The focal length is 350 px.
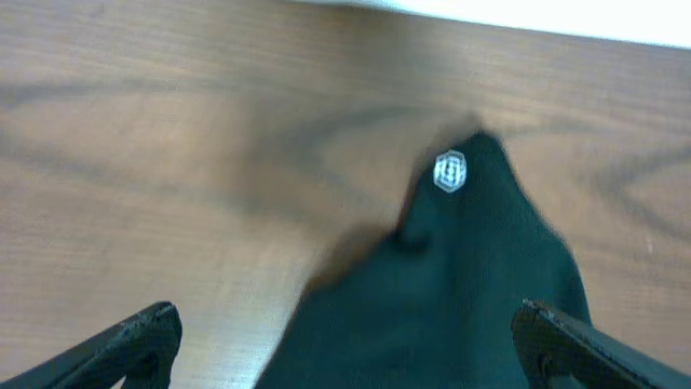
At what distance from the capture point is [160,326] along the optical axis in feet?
0.283

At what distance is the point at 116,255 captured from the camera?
195 mm

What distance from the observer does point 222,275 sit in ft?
0.648

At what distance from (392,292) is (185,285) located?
11.7 centimetres

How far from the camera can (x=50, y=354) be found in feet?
0.609

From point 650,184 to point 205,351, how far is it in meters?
0.290

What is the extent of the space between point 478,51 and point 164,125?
202 millimetres

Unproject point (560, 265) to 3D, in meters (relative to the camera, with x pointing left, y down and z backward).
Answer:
(-0.129, 0.043, -0.211)

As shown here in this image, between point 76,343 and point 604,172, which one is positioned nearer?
point 76,343

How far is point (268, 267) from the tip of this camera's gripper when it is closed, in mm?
114

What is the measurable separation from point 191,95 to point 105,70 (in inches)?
2.11

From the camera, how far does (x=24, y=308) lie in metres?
0.188

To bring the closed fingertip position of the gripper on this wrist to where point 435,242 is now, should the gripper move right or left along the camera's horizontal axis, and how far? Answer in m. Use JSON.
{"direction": "right", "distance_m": 0.052}

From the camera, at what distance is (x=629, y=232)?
21.8 cm

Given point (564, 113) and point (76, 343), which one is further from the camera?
point (564, 113)

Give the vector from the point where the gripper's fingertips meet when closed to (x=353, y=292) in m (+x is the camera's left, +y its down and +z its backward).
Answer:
(-0.004, 0.022, -0.106)

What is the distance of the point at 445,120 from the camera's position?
0.219 meters

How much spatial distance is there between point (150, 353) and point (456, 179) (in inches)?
6.94

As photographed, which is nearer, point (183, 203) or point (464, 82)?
point (183, 203)

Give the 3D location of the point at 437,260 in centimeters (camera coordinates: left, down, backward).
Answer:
(-5.3, 3.9, -20.6)

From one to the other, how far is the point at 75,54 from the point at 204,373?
0.661 feet

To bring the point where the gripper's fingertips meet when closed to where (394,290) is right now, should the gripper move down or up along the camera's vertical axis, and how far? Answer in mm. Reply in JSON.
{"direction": "down", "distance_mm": 21}

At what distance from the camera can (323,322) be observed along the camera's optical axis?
0.198 meters

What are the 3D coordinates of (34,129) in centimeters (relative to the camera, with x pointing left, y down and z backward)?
(18.2, -3.8, -20.1)

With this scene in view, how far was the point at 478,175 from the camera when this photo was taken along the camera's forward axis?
213mm
